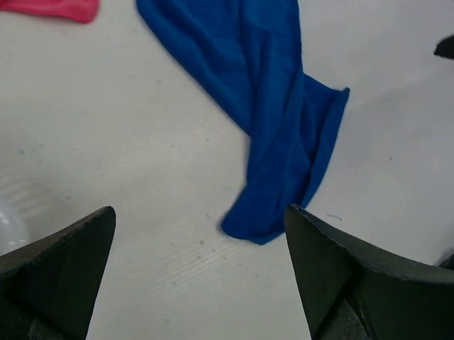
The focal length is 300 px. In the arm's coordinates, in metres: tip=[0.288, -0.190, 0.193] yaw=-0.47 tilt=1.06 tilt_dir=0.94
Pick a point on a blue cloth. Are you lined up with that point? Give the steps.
Blue cloth: at (229, 29)
Going straight down, the gripper lands at: (160, 215)
Error right in the picture: about 0.077 m
Error up in the picture: about 0.235 m
Picture right, in the arm's axes = (cos(yaw), sin(yaw)) = (cos(-0.47), sin(-0.47)) = (0.892, -0.453)
Picture up, in the arm's axes = (-sin(yaw), cos(yaw)) = (0.453, 0.892)
Move = error right * picture right + error up * picture up = 0.077 * (0.892, -0.453) + 0.235 * (0.453, 0.892) = (0.175, 0.175) m
New position = tip + move = (0.288, -0.190) + (0.175, 0.175) = (0.463, -0.015) m
Distance to move = sqrt(0.175^2 + 0.175^2) = 0.247 m
Lined up (within 0.02 m)? 0.247 >= 0.02, so no
